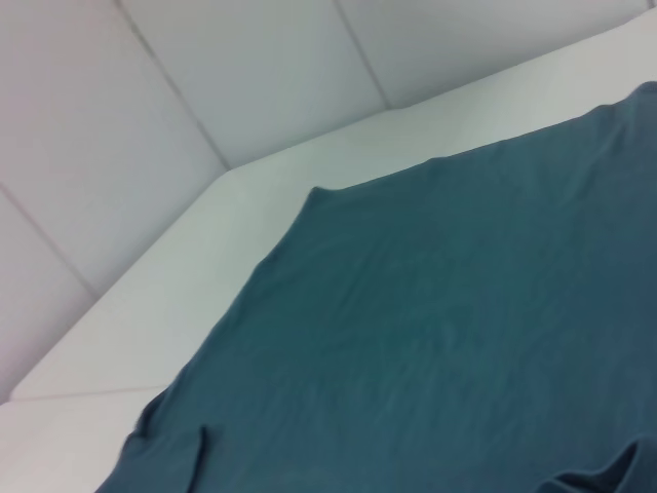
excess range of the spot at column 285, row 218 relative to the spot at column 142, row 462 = 326 millimeters
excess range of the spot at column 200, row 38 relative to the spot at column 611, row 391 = 733 millimeters
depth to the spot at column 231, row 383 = 566 millimeters
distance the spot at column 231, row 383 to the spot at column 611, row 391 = 331 millimeters
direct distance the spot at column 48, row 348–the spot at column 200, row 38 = 568 millimeters
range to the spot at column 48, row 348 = 935 millimeters
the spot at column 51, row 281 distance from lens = 953 millimeters
